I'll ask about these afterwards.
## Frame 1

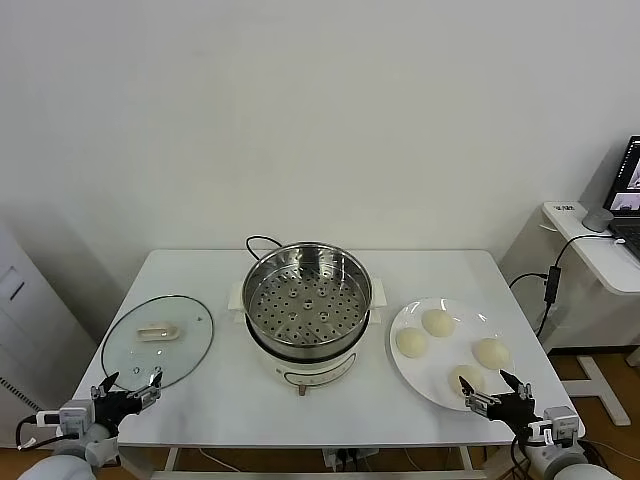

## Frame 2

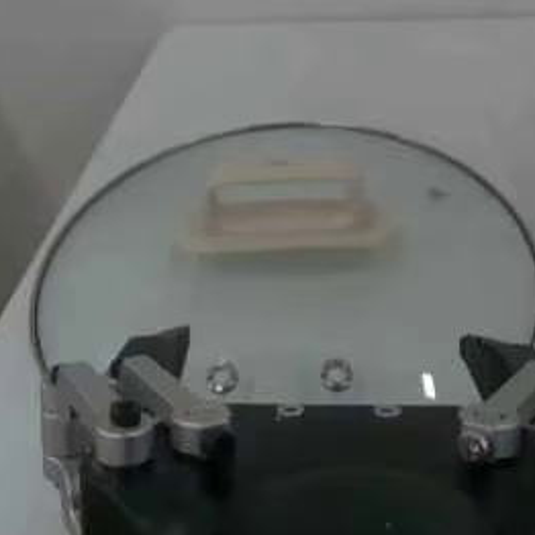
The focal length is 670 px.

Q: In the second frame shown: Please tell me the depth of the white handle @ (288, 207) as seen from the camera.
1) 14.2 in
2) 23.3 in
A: 1
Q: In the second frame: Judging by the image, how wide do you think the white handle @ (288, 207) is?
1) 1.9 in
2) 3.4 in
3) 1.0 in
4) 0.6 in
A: 1
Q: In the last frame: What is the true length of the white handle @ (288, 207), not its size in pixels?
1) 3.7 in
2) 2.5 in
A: 1
